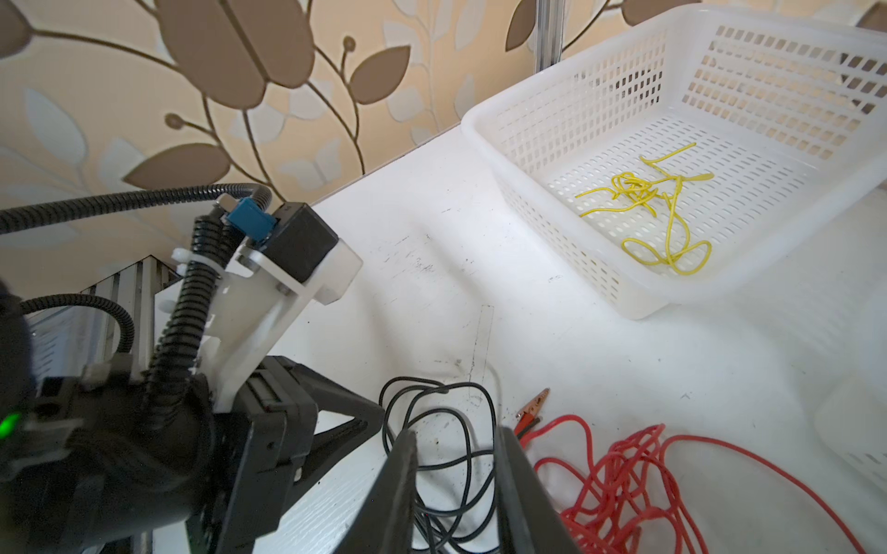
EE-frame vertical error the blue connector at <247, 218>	up 2 inches
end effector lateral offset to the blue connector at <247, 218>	left 3 inches
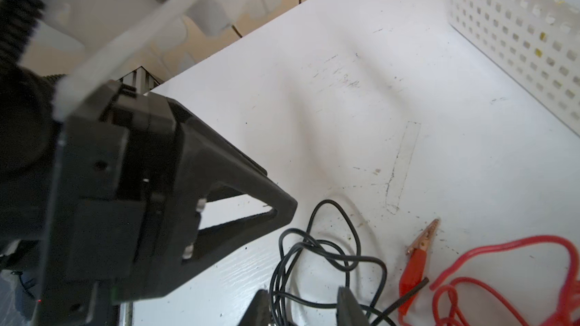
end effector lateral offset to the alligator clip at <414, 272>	right 3 inches
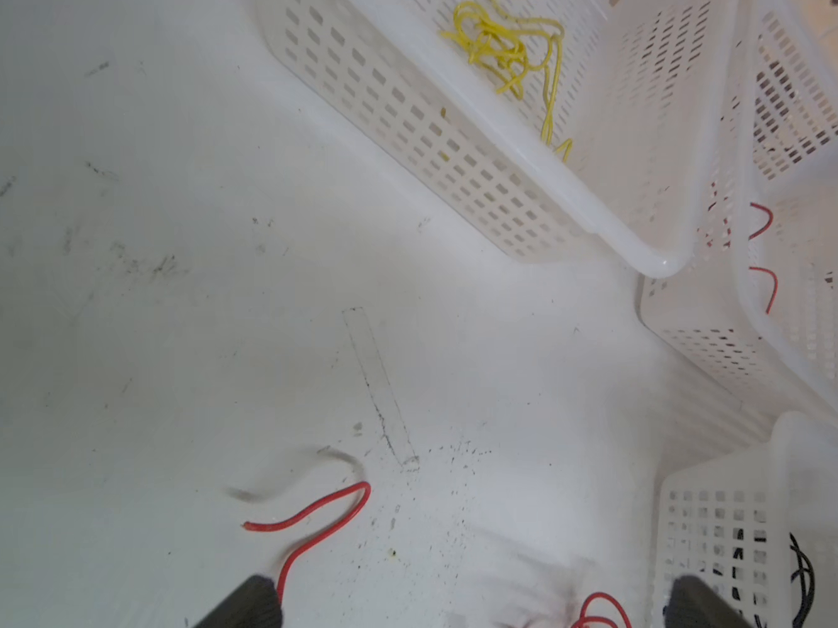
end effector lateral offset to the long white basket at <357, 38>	left 2 inches
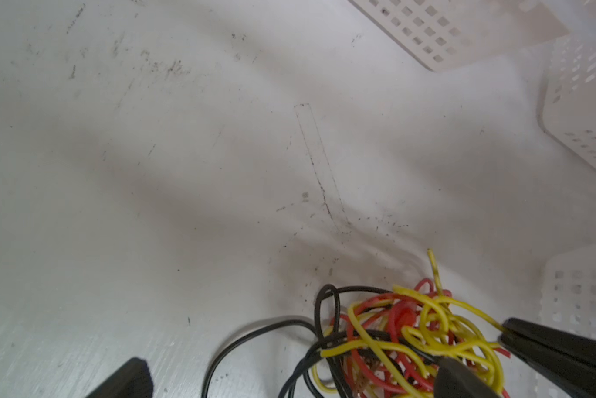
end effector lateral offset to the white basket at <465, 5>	right 4 inches
